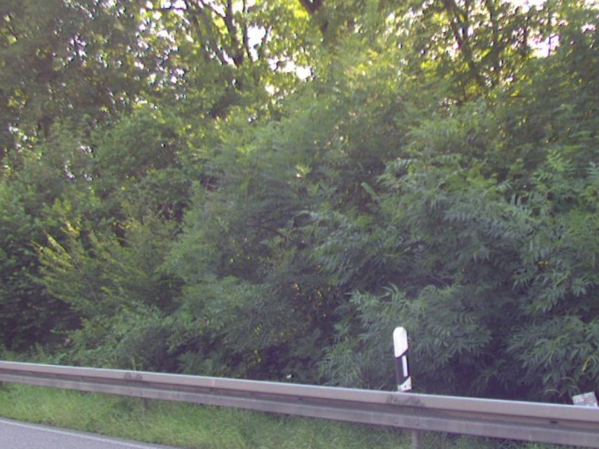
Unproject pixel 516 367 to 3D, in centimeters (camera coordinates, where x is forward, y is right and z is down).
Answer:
(745, 205, 132)

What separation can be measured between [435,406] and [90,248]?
1263cm

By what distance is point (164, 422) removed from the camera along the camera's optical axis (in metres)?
9.18

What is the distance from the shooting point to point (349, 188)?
11.1 meters

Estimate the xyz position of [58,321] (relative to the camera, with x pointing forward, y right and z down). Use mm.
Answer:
(16962, -5128, 2024)

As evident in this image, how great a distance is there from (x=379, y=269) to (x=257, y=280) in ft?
9.22

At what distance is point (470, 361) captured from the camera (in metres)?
7.56

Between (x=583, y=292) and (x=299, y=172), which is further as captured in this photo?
(x=299, y=172)

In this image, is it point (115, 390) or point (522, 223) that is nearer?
point (522, 223)

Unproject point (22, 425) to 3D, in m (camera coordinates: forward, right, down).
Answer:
(10.49, -3.69, 2.60)

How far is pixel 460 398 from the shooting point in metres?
8.05

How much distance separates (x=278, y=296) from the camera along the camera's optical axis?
33.1ft

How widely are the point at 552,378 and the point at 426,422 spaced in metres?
1.13

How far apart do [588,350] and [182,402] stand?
14.9 ft

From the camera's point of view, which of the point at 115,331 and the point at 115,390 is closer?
the point at 115,390

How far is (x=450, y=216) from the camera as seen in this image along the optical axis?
7717 mm

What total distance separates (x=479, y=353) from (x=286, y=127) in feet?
19.8

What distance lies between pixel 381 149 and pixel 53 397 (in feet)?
19.8

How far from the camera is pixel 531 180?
30.5 ft

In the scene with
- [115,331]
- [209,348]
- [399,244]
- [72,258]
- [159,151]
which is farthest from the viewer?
[159,151]

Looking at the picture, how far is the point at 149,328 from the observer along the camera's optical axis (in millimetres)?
12409

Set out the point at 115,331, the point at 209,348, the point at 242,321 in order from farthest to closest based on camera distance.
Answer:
1. the point at 115,331
2. the point at 209,348
3. the point at 242,321

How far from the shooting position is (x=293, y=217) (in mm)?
11319
